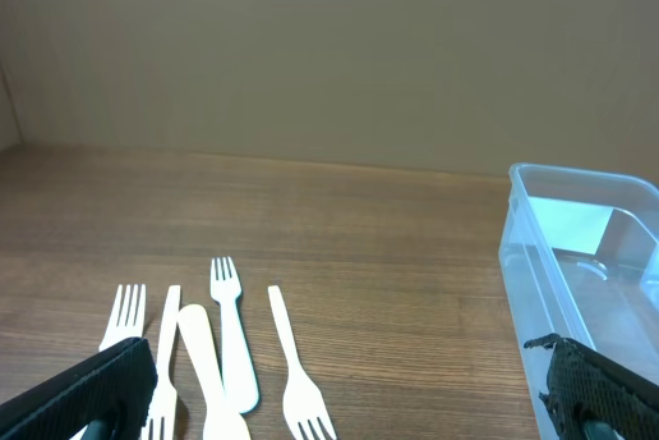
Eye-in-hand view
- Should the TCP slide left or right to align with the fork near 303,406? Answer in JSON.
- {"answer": "left"}
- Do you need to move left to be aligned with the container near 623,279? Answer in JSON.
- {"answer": false}
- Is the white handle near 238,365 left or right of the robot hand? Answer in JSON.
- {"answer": "left"}
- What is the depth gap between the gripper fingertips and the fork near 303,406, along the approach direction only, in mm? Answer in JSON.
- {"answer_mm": 115}
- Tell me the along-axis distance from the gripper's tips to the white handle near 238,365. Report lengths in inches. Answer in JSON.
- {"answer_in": 5.6}
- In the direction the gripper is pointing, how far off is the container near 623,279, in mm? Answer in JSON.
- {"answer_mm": 271}
